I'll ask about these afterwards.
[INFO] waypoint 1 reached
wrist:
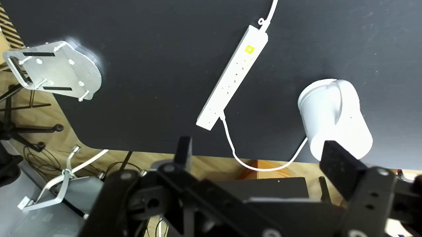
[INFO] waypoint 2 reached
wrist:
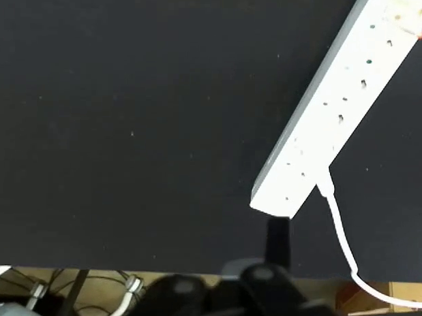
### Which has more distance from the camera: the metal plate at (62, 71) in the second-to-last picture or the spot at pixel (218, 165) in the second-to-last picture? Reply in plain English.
The spot at pixel (218, 165) in the second-to-last picture is more distant.

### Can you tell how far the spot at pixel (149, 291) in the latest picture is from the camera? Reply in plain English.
0.12 m from the camera.

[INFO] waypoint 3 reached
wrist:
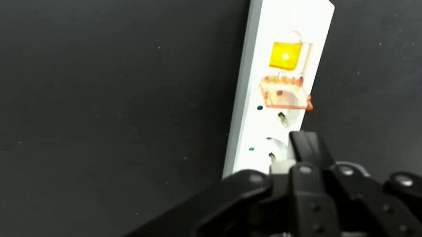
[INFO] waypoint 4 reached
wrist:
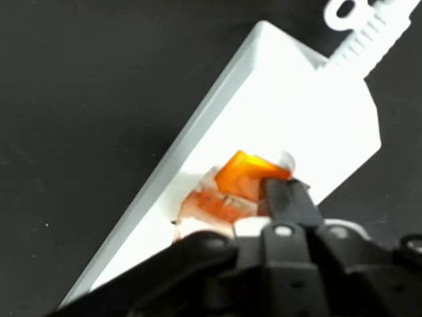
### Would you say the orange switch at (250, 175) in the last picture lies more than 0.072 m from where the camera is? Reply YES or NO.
YES

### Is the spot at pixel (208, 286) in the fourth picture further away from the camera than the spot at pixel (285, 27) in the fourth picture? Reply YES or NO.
NO

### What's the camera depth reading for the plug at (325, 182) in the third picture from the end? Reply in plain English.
Approximately 0.52 m.

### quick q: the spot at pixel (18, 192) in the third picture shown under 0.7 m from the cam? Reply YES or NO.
YES

